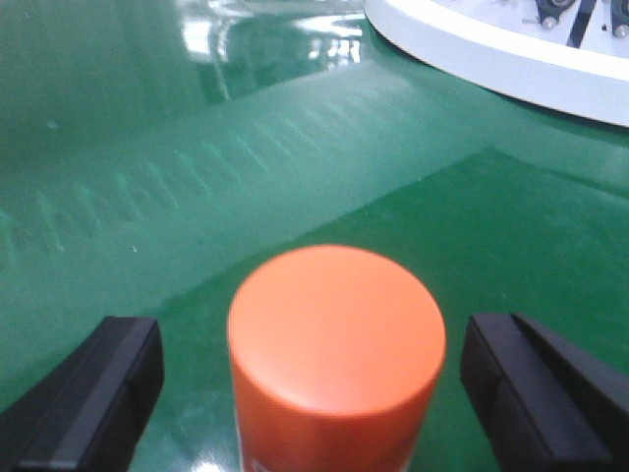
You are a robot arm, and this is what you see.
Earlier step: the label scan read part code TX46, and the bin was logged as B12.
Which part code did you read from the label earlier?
The part code was TX46.
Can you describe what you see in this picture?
An orange, rounded cylindrical object sits between two dark gripper fingers above a shiny green surface, with part of a curved white object at the top right.
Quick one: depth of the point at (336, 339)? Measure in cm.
9.4 cm.
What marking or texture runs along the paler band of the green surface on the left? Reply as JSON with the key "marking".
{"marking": "a row of short, light, slanted streaks"}
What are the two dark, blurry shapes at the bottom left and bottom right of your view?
The gripper's fingers
